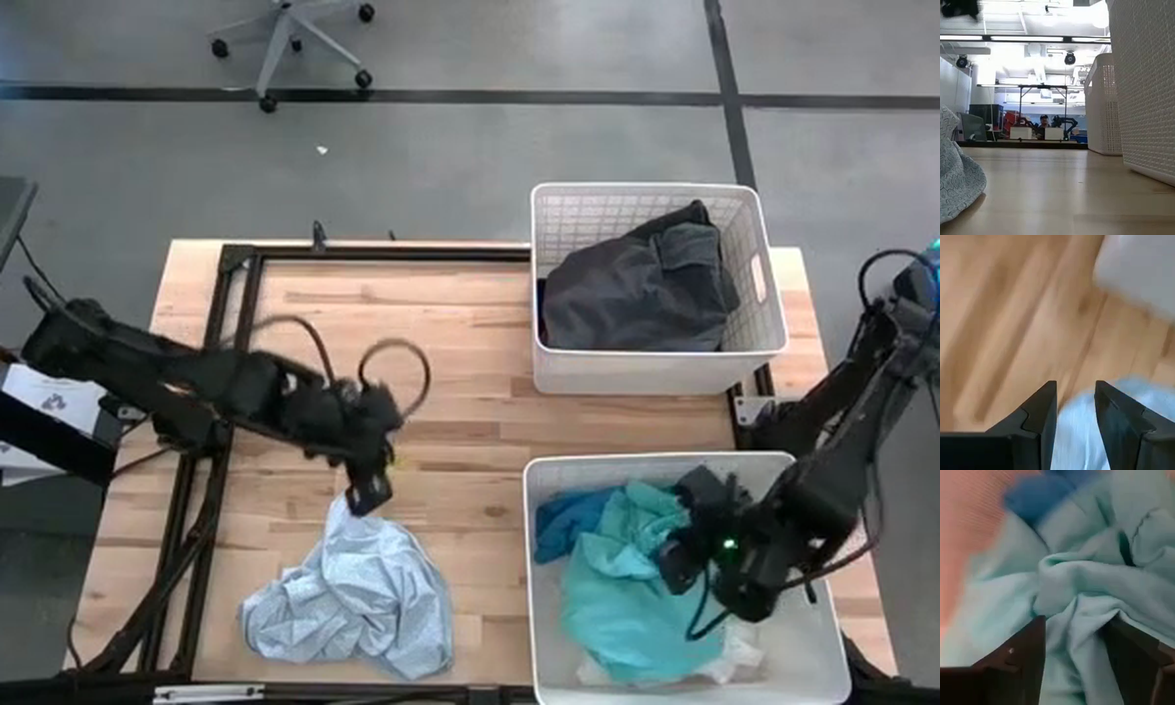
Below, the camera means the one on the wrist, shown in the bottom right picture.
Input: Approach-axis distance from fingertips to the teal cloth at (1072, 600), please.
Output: 8 mm.
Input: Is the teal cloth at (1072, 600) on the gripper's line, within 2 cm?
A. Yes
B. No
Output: A
